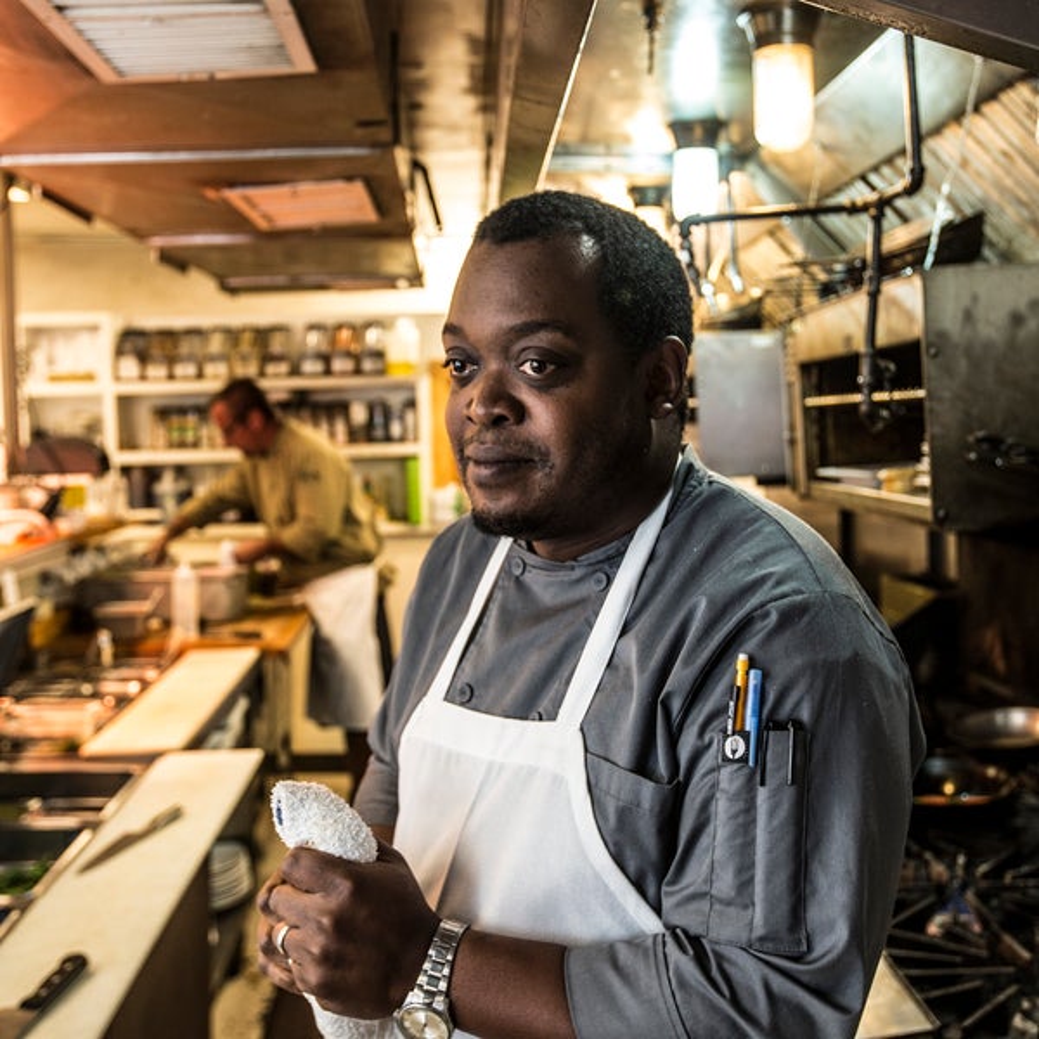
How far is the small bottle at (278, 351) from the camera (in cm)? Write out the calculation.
Edges: (278, 326), (278, 376)
Actual size across the view ≈ 32.7 cm
Apparent size = 376 - 326 = 50 px
Focal length ≈ 1050 px
Depth = focal length · actual size / apparent size = 1050 · 32.7 / 50 = 686.7 cm
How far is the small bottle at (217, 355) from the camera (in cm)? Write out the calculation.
Edges: (217, 327), (215, 380)
Actual size across the view ≈ 33.8 cm
Apparent size = √((217 - 215)² + (380 - 327)²) = 53 px
Depth = focal length · actual size / apparent size = 1050 · 33.8 / 53 = 669.6 cm
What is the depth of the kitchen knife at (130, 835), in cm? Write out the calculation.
Edges: (77, 870), (183, 809)
Actual size across the view ≈ 26.9 cm
Apparent size = √((183 - 77)² + (870 - 809)²) = 122 px
Depth = focal length · actual size / apparent size = 1050 · 26.9 / 122 = 231.5 cm
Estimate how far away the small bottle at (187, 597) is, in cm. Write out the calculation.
Edges: (185, 563), (185, 640)
Actual size across the view ≈ 34.2 cm
Apparent size = 640 - 563 = 77 px
Depth = focal length · actual size / apparent size = 1050 · 34.2 / 77 = 466.4 cm
